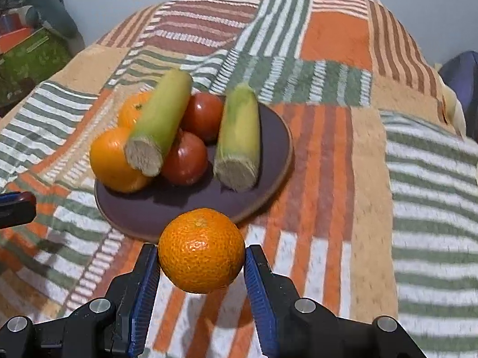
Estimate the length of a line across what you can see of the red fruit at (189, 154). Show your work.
True size ≈ 4.4 cm
Endpoints: (175, 184), (199, 137)
Size in pixels = √((199 − 175)² + (184 − 137)²) = 53 px
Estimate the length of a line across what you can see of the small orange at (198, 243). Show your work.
True size ≈ 3.4 cm
Endpoints: (187, 212), (215, 289)
Size in pixels = √((215 − 187)² + (289 − 212)²) = 82 px
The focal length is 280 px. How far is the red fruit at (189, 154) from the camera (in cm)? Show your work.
Distance from the camera = focal length × true size / size in pixels = 280 × 4.4 / 53 = 23.2 cm
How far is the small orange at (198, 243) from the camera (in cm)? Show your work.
Distance from the camera = focal length × true size / size in pixels = 280 × 3.4 / 82 = 11.6 cm
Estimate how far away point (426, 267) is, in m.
0.147
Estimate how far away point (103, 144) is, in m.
0.229
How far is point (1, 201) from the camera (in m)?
0.181
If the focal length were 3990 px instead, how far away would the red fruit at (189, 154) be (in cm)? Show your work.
Distance from the camera = focal length × true size / size in pixels = 3990 × 4.4 / 53 = 331.2 cm
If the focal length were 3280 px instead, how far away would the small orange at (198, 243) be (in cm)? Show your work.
Distance from the camera = focal length × true size / size in pixels = 3280 × 3.4 / 82 = 136.0 cm
